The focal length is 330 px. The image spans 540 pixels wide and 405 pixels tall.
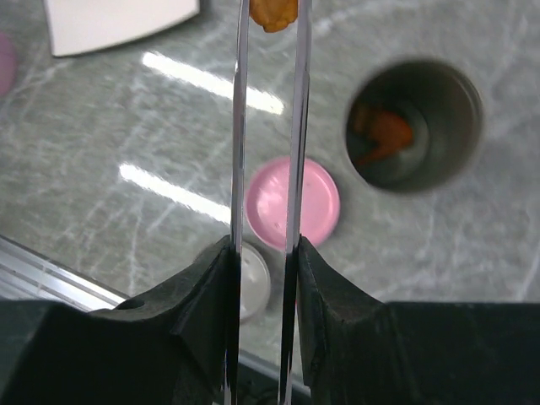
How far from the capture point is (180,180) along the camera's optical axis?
448 millimetres

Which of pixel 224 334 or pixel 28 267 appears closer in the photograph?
pixel 224 334

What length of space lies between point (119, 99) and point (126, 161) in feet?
0.279

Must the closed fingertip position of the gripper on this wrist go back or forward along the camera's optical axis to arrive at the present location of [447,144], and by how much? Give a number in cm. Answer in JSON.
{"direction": "forward", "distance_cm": 16.7}

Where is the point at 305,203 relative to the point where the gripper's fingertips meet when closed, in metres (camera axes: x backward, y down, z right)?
(-0.267, -0.015, 0.042)

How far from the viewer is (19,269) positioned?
0.512m

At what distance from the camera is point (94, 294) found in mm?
494

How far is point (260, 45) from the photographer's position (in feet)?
1.341

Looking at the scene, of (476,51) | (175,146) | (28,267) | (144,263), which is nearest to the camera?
(476,51)

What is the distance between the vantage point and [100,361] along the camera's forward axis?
0.132ft

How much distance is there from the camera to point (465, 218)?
392 millimetres

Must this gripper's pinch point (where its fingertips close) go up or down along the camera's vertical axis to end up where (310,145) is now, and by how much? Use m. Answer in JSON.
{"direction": "up", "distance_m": 0.087}

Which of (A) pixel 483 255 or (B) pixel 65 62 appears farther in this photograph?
(B) pixel 65 62

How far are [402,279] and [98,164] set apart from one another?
439 millimetres

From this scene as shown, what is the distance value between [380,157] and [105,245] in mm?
400

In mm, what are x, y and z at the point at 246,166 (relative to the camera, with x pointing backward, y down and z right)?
(-430, -44, -38)

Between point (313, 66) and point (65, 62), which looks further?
point (65, 62)

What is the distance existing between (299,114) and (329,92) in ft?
0.952

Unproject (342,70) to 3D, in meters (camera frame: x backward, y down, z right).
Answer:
(-0.396, -0.156, 0.079)

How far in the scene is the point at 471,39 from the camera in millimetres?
368

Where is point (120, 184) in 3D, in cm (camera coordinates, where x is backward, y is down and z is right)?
(-46.5, -2.3, -21.9)

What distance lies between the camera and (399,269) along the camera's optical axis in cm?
41.3

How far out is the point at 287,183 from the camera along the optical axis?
416 mm

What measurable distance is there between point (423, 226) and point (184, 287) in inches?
14.73

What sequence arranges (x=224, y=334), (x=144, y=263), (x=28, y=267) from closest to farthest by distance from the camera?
(x=224, y=334), (x=144, y=263), (x=28, y=267)

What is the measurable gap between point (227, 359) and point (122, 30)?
0.448 metres

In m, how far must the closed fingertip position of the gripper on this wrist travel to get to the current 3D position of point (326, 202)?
0.267
